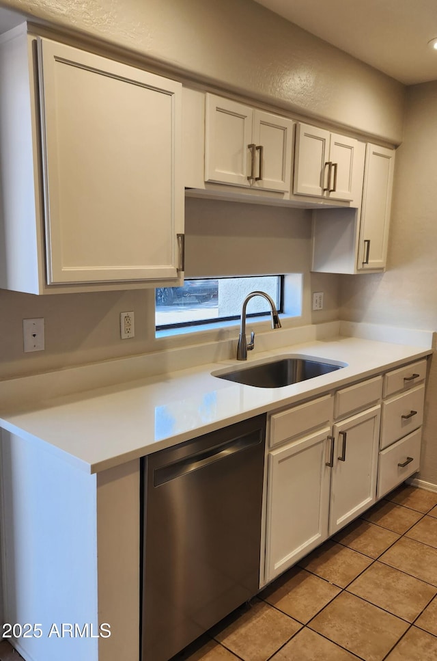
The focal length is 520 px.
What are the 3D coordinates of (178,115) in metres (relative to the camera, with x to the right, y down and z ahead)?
(-0.14, -0.76, 1.83)

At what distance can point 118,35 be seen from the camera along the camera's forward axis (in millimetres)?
1635

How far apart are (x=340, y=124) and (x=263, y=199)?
22.4 inches

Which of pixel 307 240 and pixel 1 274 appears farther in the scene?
pixel 307 240

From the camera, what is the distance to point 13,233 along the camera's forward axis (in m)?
1.60

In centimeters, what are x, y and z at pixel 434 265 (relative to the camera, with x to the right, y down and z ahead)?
(127, -38, 305)

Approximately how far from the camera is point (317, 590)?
2221mm

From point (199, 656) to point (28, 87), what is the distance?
1.93 meters

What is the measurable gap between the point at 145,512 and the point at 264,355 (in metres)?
1.35

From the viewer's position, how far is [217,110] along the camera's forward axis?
6.61ft

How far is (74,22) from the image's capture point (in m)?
1.51

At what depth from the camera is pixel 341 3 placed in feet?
6.90

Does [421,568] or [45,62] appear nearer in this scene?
[45,62]

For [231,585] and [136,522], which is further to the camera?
[231,585]

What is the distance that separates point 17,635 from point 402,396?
2.14 meters

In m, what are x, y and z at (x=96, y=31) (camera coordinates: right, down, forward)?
(-0.37, -0.91, 1.58)

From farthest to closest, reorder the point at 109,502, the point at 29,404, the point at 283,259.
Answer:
the point at 283,259 → the point at 29,404 → the point at 109,502

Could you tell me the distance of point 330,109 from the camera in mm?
2523

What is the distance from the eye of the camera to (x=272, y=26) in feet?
7.15

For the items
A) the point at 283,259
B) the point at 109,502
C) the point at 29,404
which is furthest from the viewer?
the point at 283,259

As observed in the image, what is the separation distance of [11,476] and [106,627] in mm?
616

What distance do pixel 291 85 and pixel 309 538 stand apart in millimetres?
2004

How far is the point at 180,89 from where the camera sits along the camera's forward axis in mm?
1824
